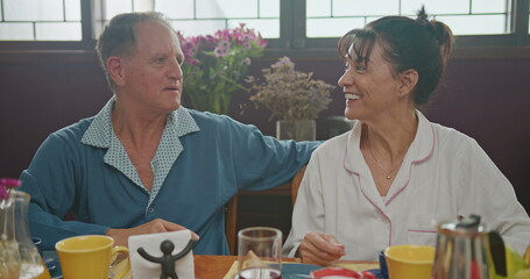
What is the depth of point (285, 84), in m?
2.412
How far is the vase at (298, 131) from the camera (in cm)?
239.5
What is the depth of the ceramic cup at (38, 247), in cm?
111.5
